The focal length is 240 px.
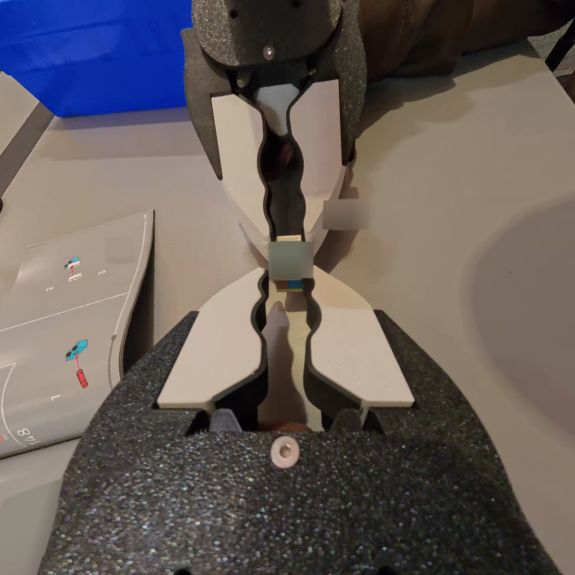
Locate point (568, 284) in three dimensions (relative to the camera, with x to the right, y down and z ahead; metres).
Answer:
(0.170, -0.002, 0.146)

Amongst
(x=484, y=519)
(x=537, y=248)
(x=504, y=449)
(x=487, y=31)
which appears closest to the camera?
(x=484, y=519)

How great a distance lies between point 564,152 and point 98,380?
35.8 centimetres

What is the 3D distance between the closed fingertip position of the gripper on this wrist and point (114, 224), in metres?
0.187

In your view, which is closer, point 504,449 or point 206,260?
point 504,449

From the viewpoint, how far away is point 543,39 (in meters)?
0.792

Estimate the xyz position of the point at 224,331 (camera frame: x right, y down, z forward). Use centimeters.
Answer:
(-2.2, 1.6, 8.4)

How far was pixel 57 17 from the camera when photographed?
0.218 m

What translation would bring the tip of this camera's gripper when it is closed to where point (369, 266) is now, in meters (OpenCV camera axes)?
(0.059, -0.005, 0.027)

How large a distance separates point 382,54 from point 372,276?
20.3 centimetres

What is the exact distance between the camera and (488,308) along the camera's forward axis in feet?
0.486

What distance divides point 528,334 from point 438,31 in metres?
0.258

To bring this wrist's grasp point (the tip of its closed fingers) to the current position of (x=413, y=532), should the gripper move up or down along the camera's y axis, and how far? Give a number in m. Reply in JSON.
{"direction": "down", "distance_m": 0.050}

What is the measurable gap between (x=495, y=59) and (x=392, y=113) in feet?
0.401

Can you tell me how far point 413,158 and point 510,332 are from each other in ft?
0.499

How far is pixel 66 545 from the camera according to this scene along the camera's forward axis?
4.0 cm

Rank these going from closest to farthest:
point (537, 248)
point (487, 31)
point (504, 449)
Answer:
point (504, 449)
point (537, 248)
point (487, 31)

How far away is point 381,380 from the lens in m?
0.068

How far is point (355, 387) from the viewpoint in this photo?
0.219ft

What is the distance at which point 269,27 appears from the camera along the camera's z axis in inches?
4.58

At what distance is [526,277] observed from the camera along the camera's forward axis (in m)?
0.152

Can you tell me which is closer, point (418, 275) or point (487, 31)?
point (418, 275)

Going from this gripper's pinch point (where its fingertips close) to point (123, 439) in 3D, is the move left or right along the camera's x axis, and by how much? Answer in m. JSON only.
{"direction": "left", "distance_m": 0.037}

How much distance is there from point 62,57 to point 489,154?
420 mm

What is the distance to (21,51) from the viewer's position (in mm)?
249

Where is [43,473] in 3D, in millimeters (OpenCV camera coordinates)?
(-132, 101, 131)

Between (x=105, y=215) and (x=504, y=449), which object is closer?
(x=504, y=449)
